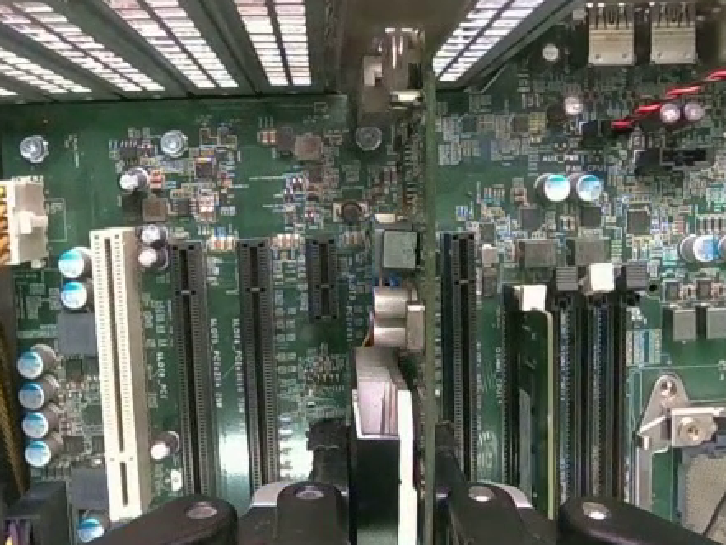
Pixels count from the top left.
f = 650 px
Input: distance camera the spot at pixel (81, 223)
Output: 19.2 cm
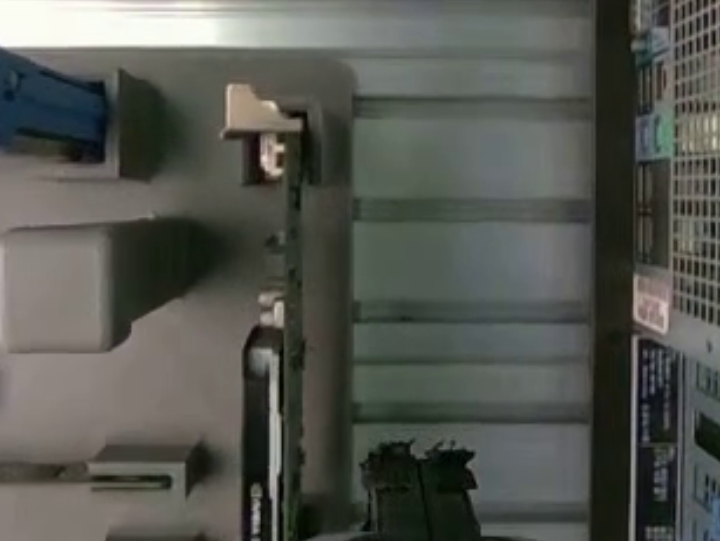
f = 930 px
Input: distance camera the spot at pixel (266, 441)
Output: 28.3 cm
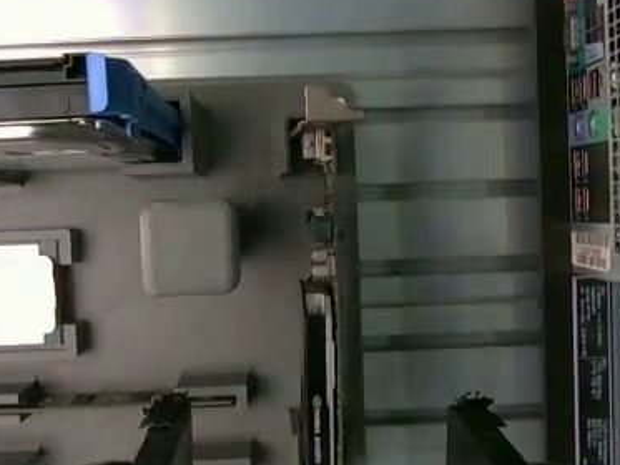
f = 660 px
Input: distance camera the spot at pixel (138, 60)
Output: 33.5 cm
